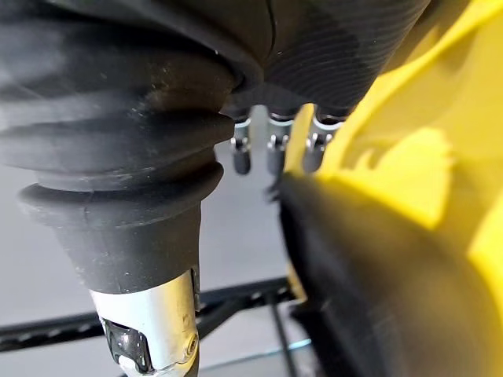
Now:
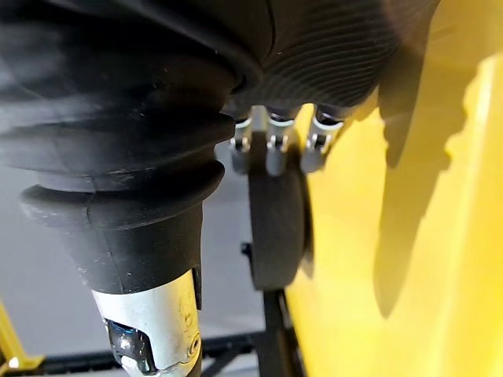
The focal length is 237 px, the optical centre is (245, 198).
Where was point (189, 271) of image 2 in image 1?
on the gripper
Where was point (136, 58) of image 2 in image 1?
on the gripper
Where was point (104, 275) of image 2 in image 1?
on the gripper
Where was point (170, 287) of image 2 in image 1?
on the gripper
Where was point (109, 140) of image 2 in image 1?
on the gripper
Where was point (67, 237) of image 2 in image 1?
on the gripper
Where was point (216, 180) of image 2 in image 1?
on the gripper
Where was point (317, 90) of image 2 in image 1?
on the gripper
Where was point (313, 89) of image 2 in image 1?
on the gripper
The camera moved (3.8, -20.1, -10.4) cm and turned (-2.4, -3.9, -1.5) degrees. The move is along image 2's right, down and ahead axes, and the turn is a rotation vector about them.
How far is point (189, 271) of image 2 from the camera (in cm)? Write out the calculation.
Same point in image 1: it moves with the camera, so can't triangulate
Estimated depth ≈ 8.0 cm
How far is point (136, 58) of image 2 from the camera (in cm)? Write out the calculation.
Same point in image 1: it moves with the camera, so can't triangulate
Estimated depth ≈ 4.2 cm
